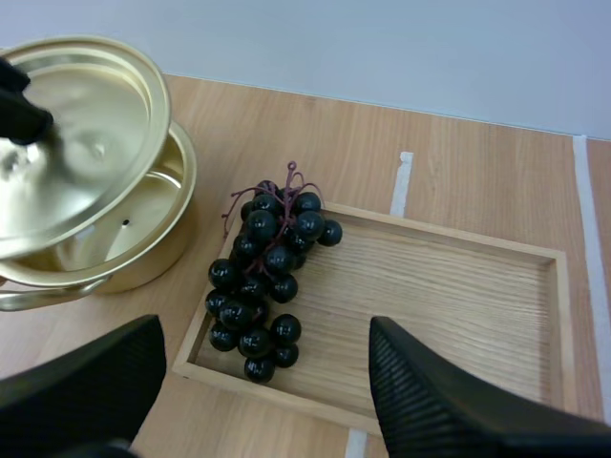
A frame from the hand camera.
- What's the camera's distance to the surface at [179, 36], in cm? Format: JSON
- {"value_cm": 39.3}
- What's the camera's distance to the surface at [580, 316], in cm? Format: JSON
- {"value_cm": 28.1}
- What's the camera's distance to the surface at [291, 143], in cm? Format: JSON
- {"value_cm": 37.7}
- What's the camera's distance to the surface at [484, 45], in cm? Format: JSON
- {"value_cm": 31.6}
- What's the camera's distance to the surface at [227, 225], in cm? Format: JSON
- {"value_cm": 33.4}
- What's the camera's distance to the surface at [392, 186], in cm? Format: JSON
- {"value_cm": 34.6}
